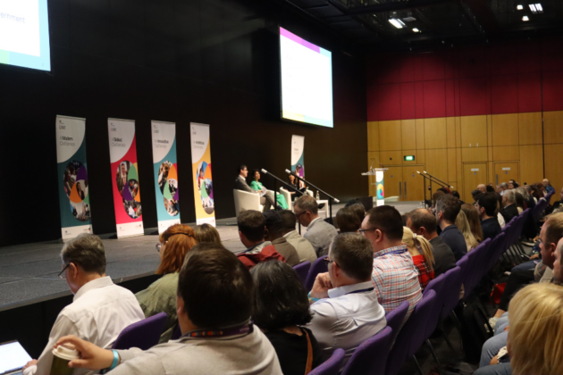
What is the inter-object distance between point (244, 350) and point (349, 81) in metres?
15.7

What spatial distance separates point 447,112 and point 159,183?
1230 cm

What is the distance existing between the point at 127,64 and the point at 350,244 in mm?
6886

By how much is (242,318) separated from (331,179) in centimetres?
1363

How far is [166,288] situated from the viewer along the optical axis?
2.41 meters

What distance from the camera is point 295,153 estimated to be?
495 inches

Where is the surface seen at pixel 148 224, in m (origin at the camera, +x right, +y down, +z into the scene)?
(-2.28, 0.64, 8.52)

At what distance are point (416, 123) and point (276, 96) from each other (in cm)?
697

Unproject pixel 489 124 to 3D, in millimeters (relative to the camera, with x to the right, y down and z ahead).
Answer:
(6927, -2100, 16562)

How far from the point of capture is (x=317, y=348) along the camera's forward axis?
5.58 feet

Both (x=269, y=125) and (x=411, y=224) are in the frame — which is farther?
(x=269, y=125)

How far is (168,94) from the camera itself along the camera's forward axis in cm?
888

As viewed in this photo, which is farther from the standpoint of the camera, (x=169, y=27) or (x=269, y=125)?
(x=269, y=125)

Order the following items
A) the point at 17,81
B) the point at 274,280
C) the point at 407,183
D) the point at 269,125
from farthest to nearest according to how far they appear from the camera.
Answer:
the point at 407,183 → the point at 269,125 → the point at 17,81 → the point at 274,280

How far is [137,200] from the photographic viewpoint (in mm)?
7117

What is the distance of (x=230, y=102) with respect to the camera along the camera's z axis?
34.6 ft

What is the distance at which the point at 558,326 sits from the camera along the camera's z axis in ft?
3.62

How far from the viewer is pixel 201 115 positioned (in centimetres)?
972

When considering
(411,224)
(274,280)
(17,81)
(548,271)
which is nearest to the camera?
(274,280)

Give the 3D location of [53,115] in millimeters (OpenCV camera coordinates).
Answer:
(-3101, -977, 6746)

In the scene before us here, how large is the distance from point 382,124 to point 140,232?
12182 mm

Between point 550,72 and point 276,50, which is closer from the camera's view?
point 276,50

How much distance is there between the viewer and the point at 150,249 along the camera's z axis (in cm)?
571
